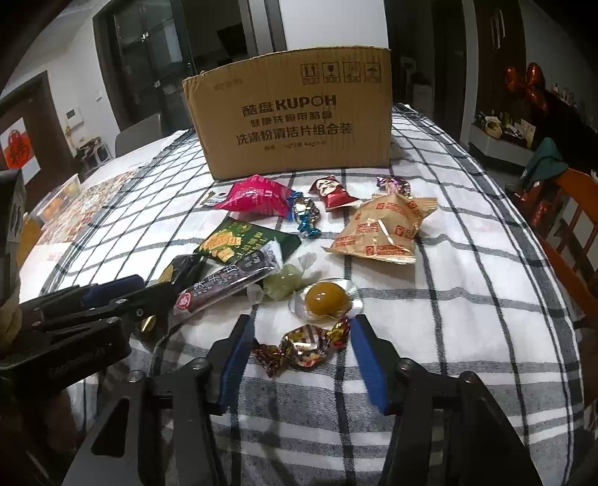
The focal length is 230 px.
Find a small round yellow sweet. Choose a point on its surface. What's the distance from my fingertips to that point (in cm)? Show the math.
Where the fingertips would meet: at (304, 321), depth ≈ 12.9 cm
Small round yellow sweet: at (324, 299), depth ≈ 13.7 cm
Ahead = object depth - fingertip depth = 13.7 - 12.9 = 0.8 cm
Right of the fingertips ≈ 1.2 cm
Down from the fingertips ≈ -1.1 cm
Total distance = √(ahead² + right² + down²) = √(0.8² + 1.2² + (-1.1)²) = 1.8 cm
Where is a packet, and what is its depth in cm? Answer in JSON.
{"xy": [383, 228], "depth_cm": 14.4}
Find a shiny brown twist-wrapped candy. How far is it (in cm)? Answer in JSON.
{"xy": [304, 346], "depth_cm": 12.0}
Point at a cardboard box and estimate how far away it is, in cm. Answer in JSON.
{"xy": [306, 108], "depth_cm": 21.0}
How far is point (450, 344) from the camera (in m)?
0.11
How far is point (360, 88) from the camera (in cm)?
18.5
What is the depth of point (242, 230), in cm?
19.5
